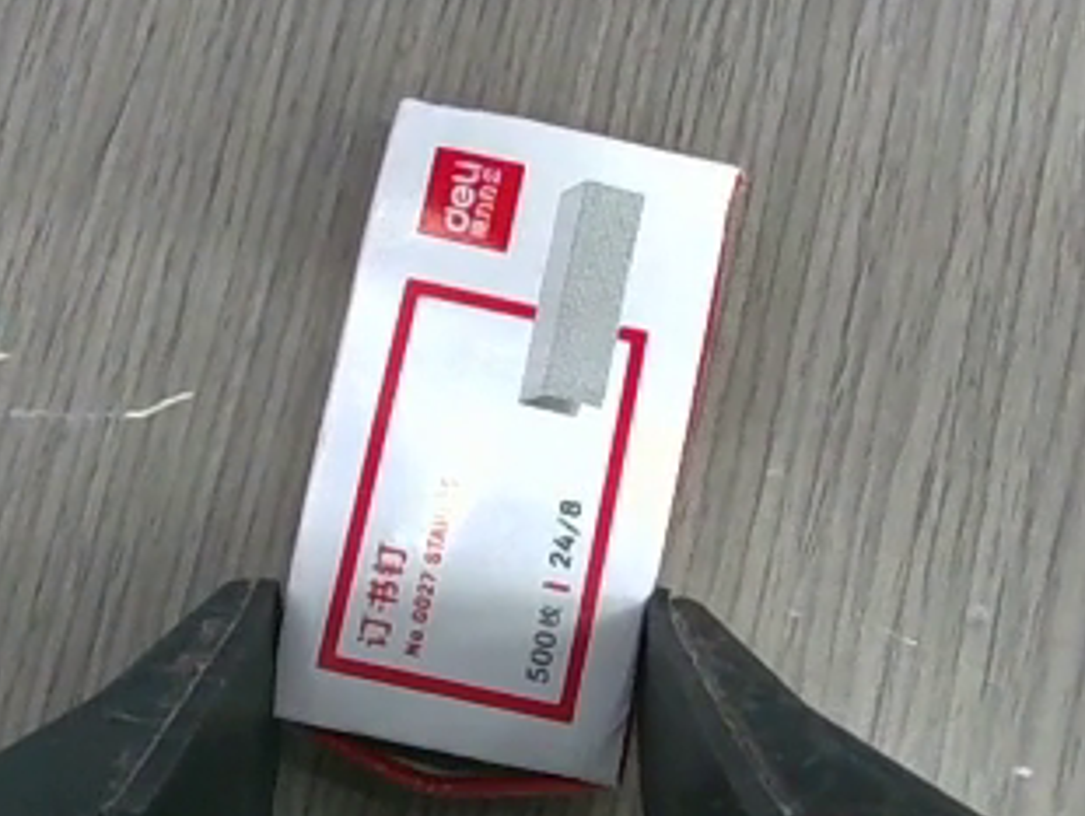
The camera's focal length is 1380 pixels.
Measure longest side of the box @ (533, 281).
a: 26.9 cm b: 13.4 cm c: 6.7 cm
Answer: c
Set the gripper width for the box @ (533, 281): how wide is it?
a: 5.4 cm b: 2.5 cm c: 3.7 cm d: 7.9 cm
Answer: c
